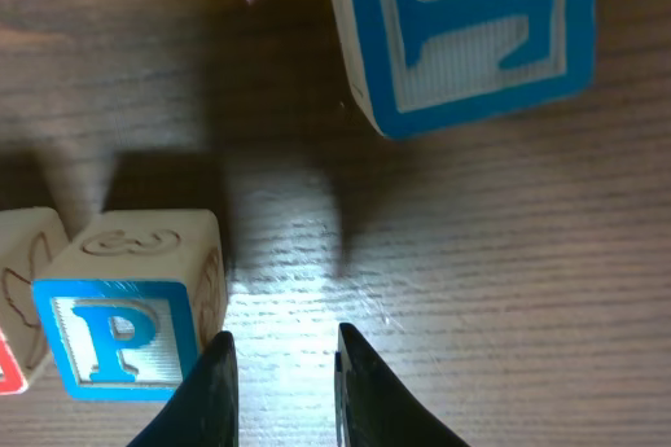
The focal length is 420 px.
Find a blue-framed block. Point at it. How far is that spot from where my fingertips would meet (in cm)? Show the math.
Where the fingertips would meet: pixel (274, 366), depth ≈ 9.5 cm
Blue-framed block: pixel (93, 296), depth ≈ 7.7 cm
Forward = object depth - fingertip depth = 7.7 - 9.5 = -1.8 cm
Right of the fingertips ≈ -3.3 cm
Down from the fingertips ≈ -1.9 cm
Straight-line distance = √(forward² + right² + down²) = √((-1.8)² + (-3.3)² + (-1.9)²) = 4.2 cm
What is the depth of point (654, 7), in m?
0.08
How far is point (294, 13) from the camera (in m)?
0.08
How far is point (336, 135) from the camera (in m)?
0.09
